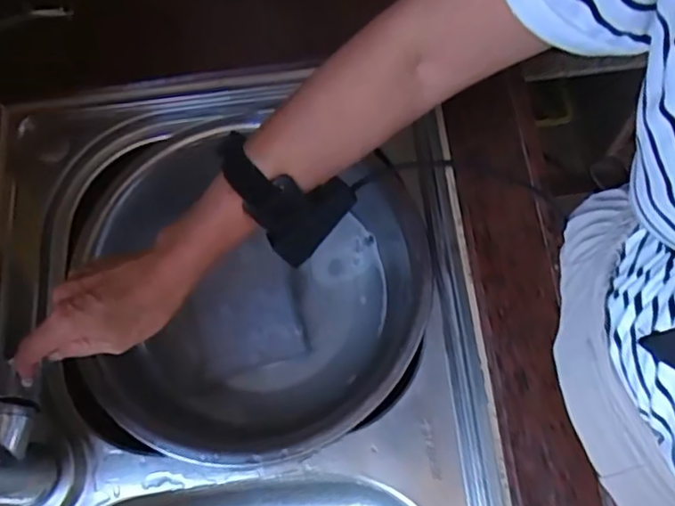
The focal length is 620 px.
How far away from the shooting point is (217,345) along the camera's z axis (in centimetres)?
64.8

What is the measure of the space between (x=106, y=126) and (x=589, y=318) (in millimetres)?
481

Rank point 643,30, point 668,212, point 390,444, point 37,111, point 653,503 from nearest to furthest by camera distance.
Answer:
1. point 668,212
2. point 643,30
3. point 653,503
4. point 390,444
5. point 37,111

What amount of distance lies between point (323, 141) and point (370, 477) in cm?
27.8

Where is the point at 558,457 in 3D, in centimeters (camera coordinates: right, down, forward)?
(16.4, 15.2, 46.3)

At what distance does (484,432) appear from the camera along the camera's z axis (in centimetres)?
48.5

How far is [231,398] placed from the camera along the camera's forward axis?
0.615m

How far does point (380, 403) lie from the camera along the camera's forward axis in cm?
51.1

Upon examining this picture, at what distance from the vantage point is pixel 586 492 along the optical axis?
454 millimetres

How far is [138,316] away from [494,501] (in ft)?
0.972

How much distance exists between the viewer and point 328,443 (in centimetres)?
50.6

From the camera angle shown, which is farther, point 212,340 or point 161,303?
point 212,340

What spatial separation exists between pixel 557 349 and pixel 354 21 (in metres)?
0.845

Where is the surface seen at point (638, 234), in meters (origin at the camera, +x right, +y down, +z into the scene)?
(0.189, -0.011, 0.391)

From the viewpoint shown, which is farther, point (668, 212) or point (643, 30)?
point (643, 30)

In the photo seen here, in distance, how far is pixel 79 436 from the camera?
1.714ft

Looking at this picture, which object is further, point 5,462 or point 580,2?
point 5,462

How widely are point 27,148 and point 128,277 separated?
0.280 metres

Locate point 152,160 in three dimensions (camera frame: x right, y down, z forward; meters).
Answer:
(-0.181, -0.090, 0.611)

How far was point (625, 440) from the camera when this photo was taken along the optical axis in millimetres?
387

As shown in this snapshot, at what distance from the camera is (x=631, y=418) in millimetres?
373

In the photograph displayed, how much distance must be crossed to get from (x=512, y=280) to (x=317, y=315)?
0.699ft

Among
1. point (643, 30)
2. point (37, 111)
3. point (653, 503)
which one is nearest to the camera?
point (643, 30)
